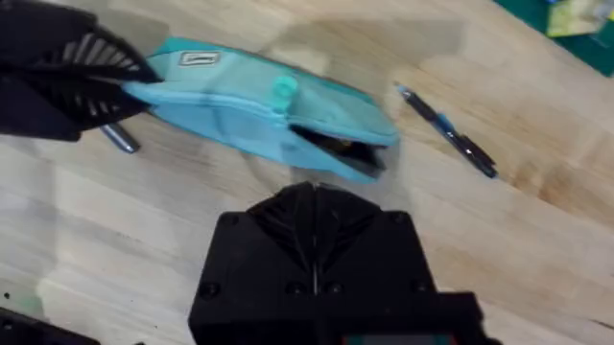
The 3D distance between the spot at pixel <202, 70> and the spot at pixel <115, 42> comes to 6.2 cm.
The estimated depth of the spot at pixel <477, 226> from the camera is 38.8 cm.
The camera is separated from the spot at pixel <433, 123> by 35.2 cm.
